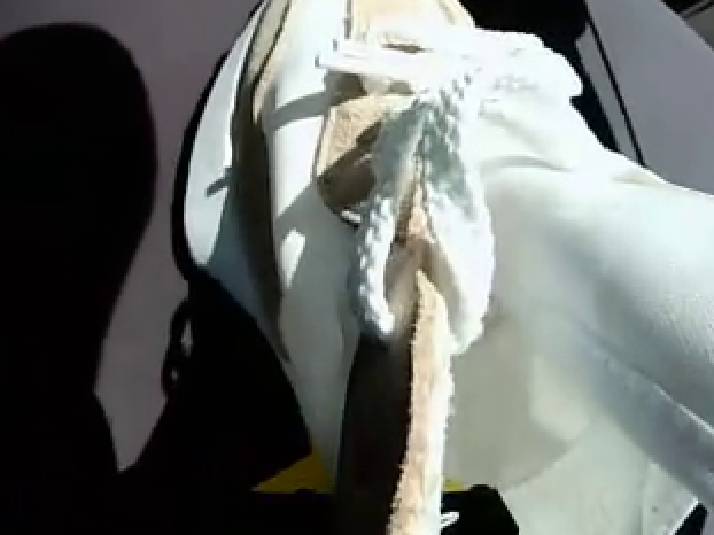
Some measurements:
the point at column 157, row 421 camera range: 13.8 centimetres
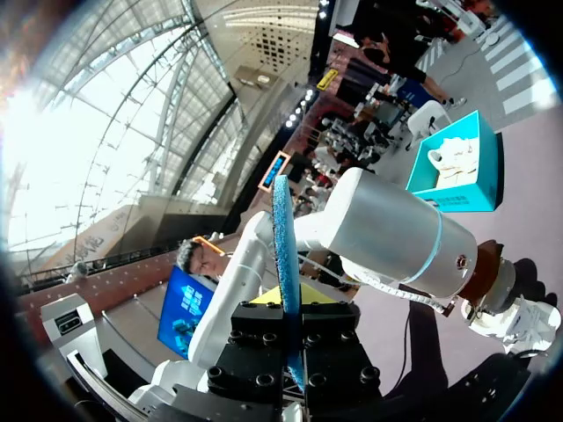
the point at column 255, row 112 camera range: 565.6 centimetres
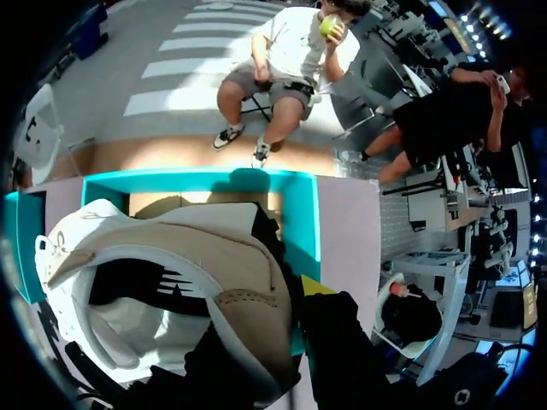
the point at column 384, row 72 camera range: 79.3 centimetres
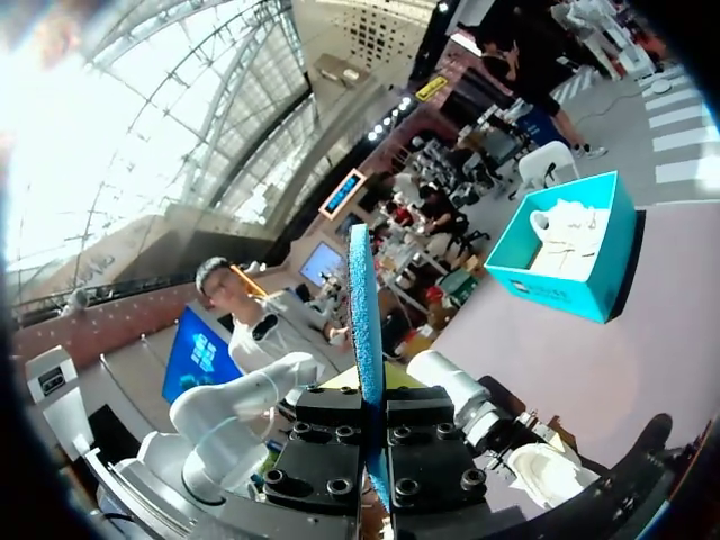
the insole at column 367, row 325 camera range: 8.3 centimetres
